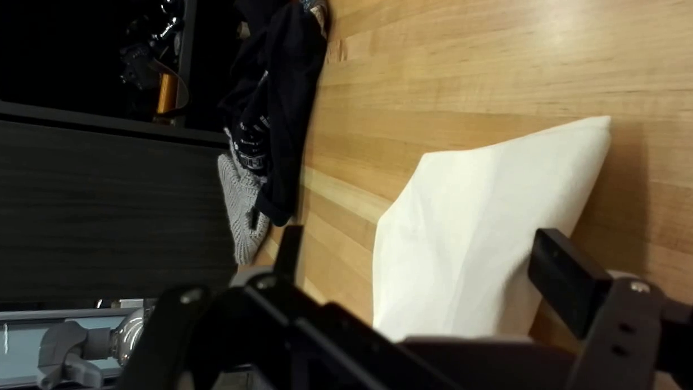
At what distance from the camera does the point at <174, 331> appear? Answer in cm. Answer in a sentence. In camera coordinates, the point at <174, 331> has a depth of 9.2 cm.
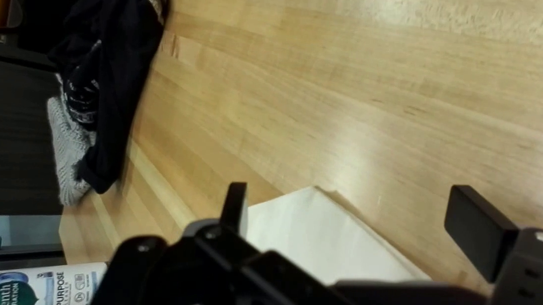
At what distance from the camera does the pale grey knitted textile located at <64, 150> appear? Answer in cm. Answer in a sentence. In camera coordinates, the pale grey knitted textile located at <64, 150> has a depth of 62.3 cm.
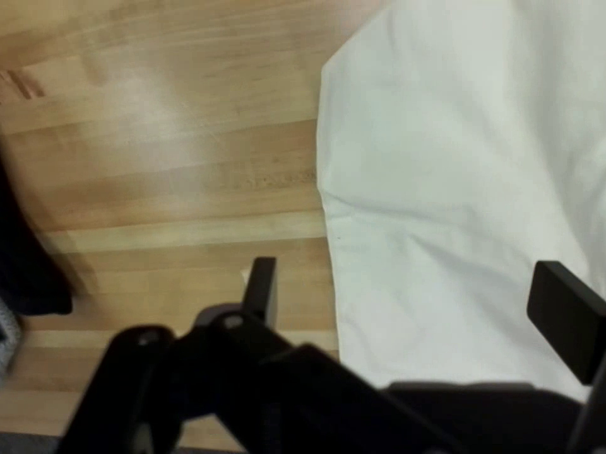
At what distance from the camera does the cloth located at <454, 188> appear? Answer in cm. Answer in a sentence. In camera coordinates, the cloth located at <454, 188> has a depth of 35.7 cm.
